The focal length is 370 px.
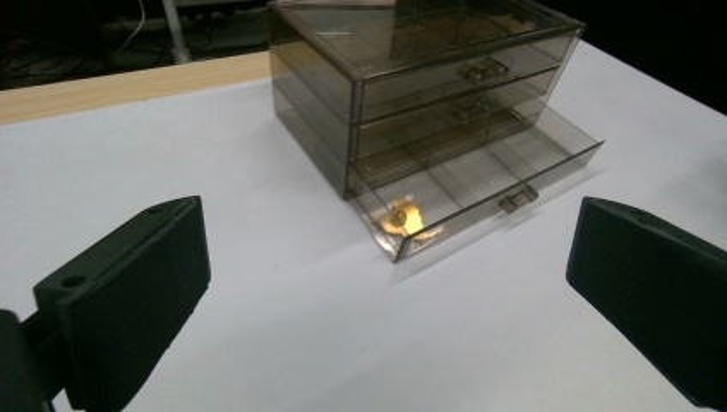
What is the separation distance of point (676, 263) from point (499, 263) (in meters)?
0.204

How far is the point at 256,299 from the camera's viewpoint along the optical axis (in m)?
0.232

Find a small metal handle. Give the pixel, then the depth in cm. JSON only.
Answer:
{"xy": [518, 199], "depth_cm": 28.5}

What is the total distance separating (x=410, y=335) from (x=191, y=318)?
0.132 meters

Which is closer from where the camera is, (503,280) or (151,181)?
(503,280)

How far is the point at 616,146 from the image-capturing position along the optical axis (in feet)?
1.242

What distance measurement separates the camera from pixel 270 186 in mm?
298

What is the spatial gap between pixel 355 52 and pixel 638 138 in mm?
316

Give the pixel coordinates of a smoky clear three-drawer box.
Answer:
[412, 78]

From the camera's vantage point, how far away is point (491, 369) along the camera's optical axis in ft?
0.707

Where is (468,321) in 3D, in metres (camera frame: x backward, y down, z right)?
(-0.234, 0.074, 0.068)

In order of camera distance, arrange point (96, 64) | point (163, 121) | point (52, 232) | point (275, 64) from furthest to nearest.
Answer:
1. point (96, 64)
2. point (163, 121)
3. point (275, 64)
4. point (52, 232)

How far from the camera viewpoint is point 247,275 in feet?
0.797

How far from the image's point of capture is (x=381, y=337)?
223mm

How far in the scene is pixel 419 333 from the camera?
22.6 centimetres

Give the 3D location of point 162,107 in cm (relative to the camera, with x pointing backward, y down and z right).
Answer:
(-35.5, -9.4, -19.2)

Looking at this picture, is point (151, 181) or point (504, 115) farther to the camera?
point (504, 115)

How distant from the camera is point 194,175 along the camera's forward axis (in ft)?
0.978

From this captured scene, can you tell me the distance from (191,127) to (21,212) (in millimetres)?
137
